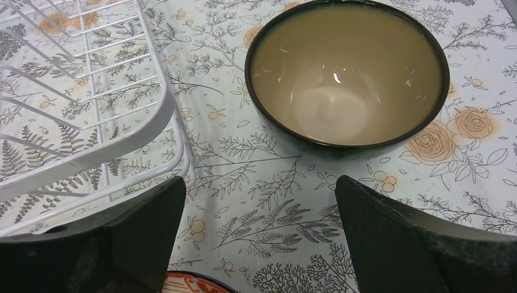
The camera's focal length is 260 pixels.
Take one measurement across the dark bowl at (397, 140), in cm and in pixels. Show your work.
Physical size ≈ 12.1 cm
Opposite edges: (245, 75), (449, 75)
Apparent size = 449 - 245 = 204 px
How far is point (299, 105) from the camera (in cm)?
22.0
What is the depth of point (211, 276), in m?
0.178
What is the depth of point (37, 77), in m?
0.281
